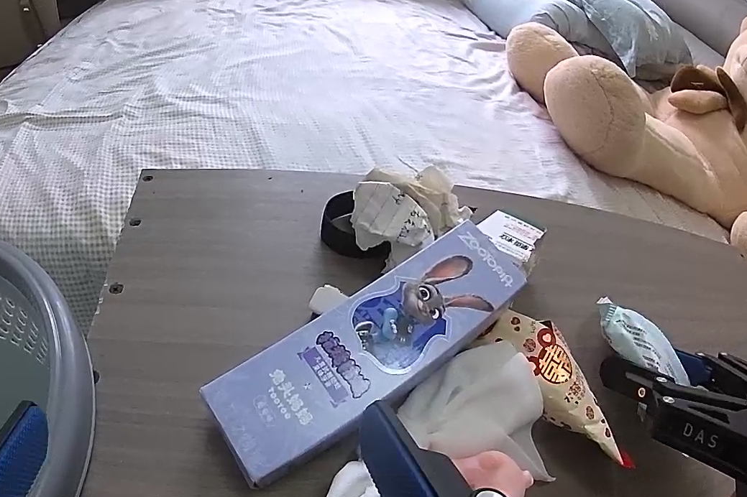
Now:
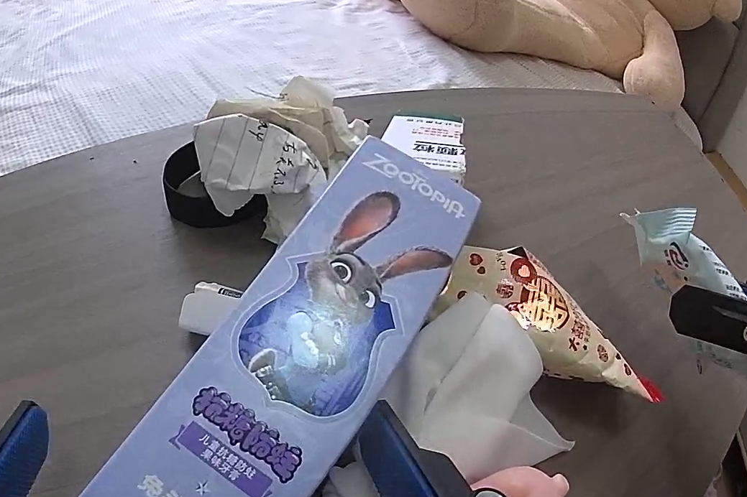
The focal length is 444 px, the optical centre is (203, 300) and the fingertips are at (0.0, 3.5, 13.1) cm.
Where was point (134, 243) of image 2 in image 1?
[288, 246]
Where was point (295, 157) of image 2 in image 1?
[417, 221]
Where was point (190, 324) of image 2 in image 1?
[315, 307]
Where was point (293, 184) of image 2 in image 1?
[412, 240]
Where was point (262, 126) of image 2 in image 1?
[401, 195]
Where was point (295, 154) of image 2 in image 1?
[417, 219]
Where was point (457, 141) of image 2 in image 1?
[532, 242]
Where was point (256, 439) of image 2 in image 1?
[347, 368]
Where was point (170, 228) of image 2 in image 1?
[318, 244]
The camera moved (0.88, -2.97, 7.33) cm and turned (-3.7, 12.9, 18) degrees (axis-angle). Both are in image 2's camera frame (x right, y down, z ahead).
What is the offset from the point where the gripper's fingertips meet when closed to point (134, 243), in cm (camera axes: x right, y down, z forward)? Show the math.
In image 1: (288, 246)
Lens distortion: small
Corrected for the turn = (288, 246) rotated by (3.7, -12.9, -18) degrees = (164, 210)
Parallax in y = 210 - 243 = -33 px
Pixels from centre = 210 - 300 = -90 px
Depth = (focal length × move down - pixels from centre × move ahead) / parallax = (444 × (-2.97) - (-90) × 7.33) / (-33) = (-1318.68 - (-659.7)) / (-33) = -658.98 / (-33) = 20.0 cm
Right of the camera = (x - centre x) × depth / focal length = (134 - 203) × 20.0 / 444 = -3.1 cm
Down from the camera = (y - centre y) × depth / focal length = (243 - 300) × 20.0 / 444 = -2.6 cm
From the fingertips = (right, down, depth) - fingertips = (-3.1, -2.6, 20.0) - (0.0, 3.5, 13.1) = (-3.1, -6.1, 6.9) cm
If I closed now, would that point be between the fingertips? no
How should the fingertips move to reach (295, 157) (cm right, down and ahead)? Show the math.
In image 1: (417, 221)
Lens distortion: too large to triangulate
Depth by eye ≈ 15.1 cm
Right of the camera ≈ 3.3 cm
Down from the camera ≈ -5.1 cm
From the fingertips = (right, down, depth) - fingertips = (3.3, -5.1, 15.1) - (0.0, 3.5, 13.1) = (3.3, -8.6, 2.0) cm
If I closed now, would that point be between the fingertips? no
